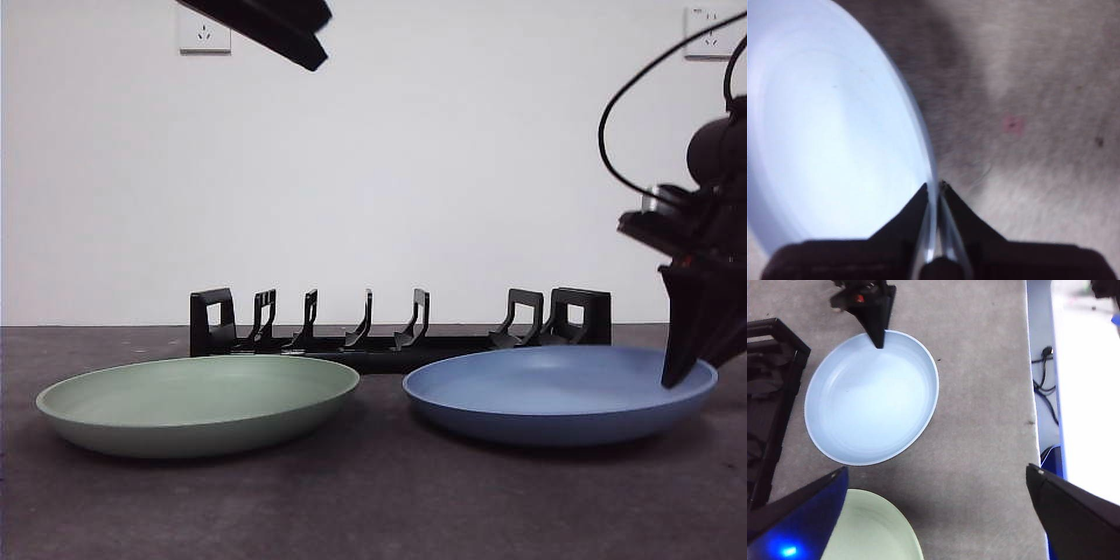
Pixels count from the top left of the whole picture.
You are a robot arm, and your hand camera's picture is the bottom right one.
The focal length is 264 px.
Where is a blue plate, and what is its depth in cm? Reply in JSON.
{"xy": [870, 396], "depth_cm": 39.5}
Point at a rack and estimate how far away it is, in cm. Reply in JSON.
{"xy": [764, 396], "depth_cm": 43.1}
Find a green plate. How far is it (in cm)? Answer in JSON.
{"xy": [872, 528], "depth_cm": 31.9}
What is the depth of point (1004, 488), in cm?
30.2
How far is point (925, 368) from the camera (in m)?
0.381
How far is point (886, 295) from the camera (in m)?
0.363
